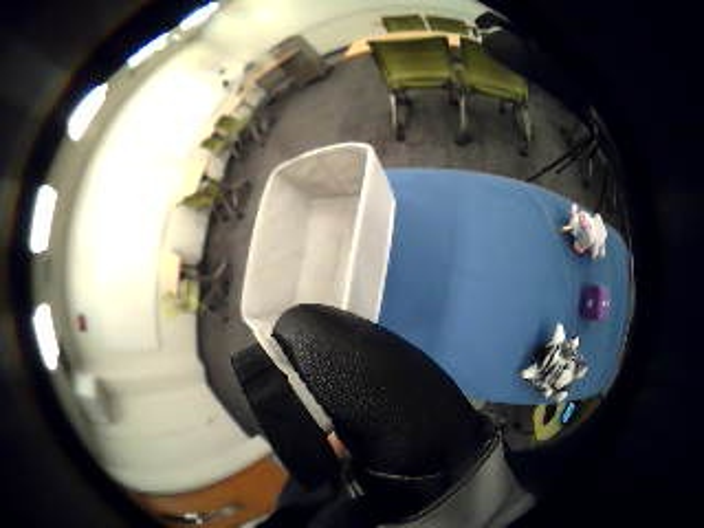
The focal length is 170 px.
> Looking at this photo, what's the depth of point <419, 163>? Use inches. Digits only.
36.9
> please estimate depth for point <430, 234>
Use inches. Digits only.
11.8
> So how far away from us is point <434, 284> in this picture? Use inches. Digits only.
11.1
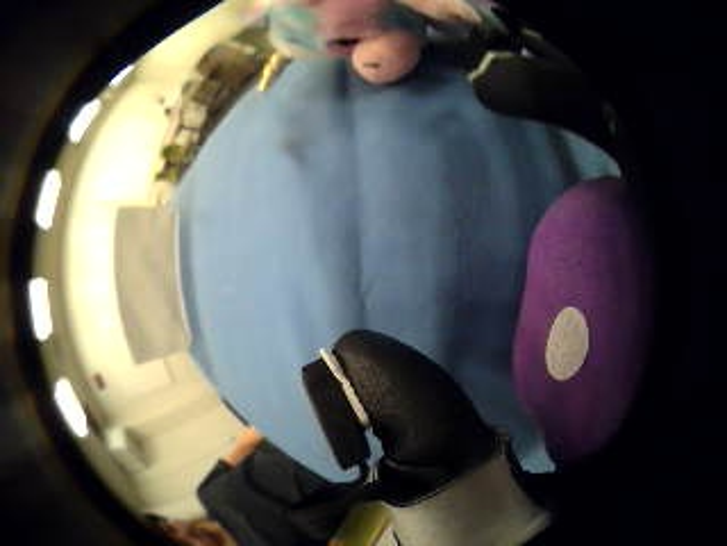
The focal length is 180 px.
> Looking at this photo, what's the depth of point <262, 385>? Use inches. Digits only.
5.4
> please estimate depth for point <180, 280>
Use inches. Digits only.
12.3
> So how far away from us is point <221, 214> in this picture? Use inches. Digits only.
6.4
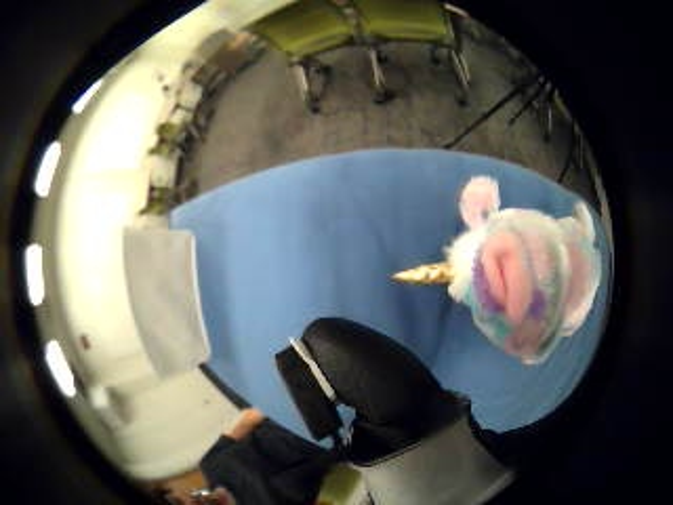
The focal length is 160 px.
> Looking at this photo, what's the depth of point <162, 337>? Use inches. Digits only.
9.9
> please estimate depth for point <175, 123>
Use inches. Digits only.
58.4
> So how far away from us is point <266, 327> in this picture? Use inches. Digits only.
8.2
